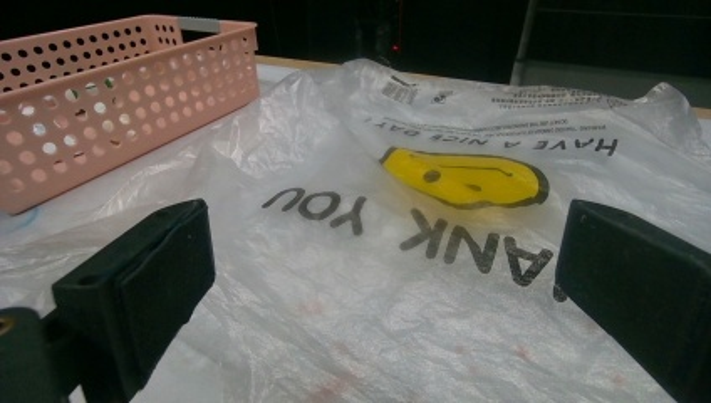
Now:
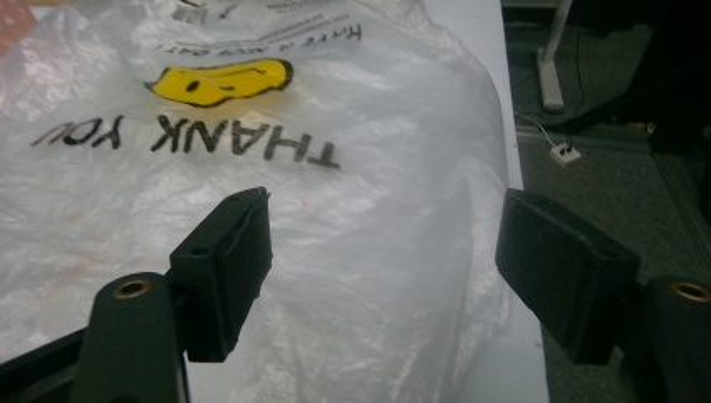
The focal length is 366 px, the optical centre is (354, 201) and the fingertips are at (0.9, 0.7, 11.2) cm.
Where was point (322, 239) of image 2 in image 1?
out of view
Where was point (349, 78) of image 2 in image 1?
[617, 202]
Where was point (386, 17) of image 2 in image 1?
[658, 137]
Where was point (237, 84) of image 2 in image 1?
[483, 185]
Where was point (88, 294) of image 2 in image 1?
out of view
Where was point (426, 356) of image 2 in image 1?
out of view
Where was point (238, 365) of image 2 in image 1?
out of view
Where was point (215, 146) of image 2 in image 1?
[488, 266]
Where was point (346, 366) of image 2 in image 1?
out of view
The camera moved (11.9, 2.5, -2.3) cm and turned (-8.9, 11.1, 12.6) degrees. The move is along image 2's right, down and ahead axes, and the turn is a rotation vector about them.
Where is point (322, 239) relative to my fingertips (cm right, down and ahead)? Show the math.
In image 1: out of view, so can't triangulate
Depth ≈ 18.1 cm
Right of the camera = (x - centre x) × depth / focal length = (322 - 354) × 18.1 / 366 = -1.6 cm
Down from the camera = (y - centre y) × depth / focal length = (239 - 201) × 18.1 / 366 = 1.9 cm
From the fingertips = (right, down, depth) - fingertips = (-1.6, 1.9, 18.1) - (0.9, 0.7, 11.2) = (-2.5, 1.2, 6.9) cm
Between the fingers? no
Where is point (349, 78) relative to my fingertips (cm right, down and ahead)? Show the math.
In image 1: (617, 202)
Lens distortion: small
Without the rotation = (617, 202) rotated by (8.9, -11.1, -12.6) degrees = (515, 102)
Shift in x = 515 - 349 = 166 px
Pixels from centre = 515 - 354 = 161 px
Depth = (focal length × move right - pixels from centre × move ahead) / shift = (366 × 11.9 - 161 × (-2.3)) / 166 = (4355.4 - (-370.3)) / 166 = 4725.7 / 166 = 28.5 cm
Right of the camera = (x - centre x) × depth / focal length = (349 - 354) × 28.5 / 366 = -0.4 cm
Down from the camera = (y - centre y) × depth / focal length = (78 - 201) × 28.5 / 366 = -9.6 cm
From the fingertips = (right, down, depth) - fingertips = (-0.4, -9.6, 28.5) - (0.9, 0.7, 11.2) = (-1.3, -10.3, 17.3) cm
Between the fingers? no
